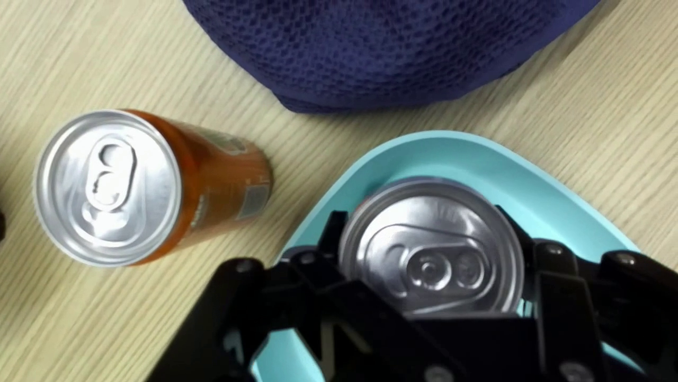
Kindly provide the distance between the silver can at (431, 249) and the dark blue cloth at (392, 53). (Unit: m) Around 0.091 m, point to point.
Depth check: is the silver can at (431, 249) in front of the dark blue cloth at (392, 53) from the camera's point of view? yes
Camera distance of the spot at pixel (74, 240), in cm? 13.3 cm or so.
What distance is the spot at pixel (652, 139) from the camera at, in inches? Roughly 8.8 in.
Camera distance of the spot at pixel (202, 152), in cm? Estimated at 14.8 cm.
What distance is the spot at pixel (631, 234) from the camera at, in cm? About 22.4 cm.
